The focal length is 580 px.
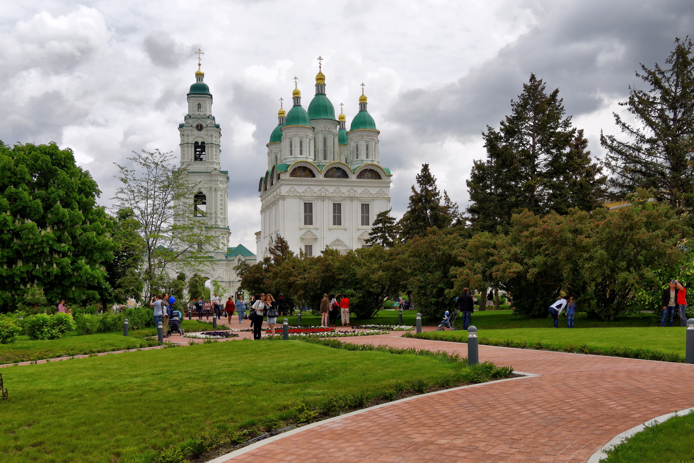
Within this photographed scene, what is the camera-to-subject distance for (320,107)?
76.4 metres

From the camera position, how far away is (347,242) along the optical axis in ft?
231

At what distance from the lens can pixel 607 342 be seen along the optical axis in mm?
14336

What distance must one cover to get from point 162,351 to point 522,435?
37.6 ft

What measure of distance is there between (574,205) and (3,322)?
99.9ft

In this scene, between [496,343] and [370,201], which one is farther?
[370,201]

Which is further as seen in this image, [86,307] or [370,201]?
[370,201]

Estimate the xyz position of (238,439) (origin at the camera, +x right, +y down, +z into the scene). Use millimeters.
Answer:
(-1247, 2393, 6637)

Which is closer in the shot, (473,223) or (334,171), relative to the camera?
(473,223)

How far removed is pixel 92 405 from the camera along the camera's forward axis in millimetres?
8219

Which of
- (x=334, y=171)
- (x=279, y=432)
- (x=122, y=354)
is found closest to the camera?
(x=279, y=432)

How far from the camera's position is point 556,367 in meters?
11.0

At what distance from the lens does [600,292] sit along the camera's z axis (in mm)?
22297

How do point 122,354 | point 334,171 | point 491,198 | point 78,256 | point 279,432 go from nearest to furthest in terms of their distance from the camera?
point 279,432 → point 122,354 → point 78,256 → point 491,198 → point 334,171

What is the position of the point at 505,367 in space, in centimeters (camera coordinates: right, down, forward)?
(281, 241, 1025)

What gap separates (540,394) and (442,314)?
17621 mm

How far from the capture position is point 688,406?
7418 millimetres

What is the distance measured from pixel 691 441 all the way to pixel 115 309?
103 feet

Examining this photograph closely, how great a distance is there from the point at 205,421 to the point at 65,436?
161 centimetres

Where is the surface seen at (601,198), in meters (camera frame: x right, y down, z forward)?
(16.56, -2.11, 37.41)

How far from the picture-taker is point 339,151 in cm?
7994

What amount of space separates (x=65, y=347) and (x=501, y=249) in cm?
1704

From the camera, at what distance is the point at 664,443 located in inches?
223
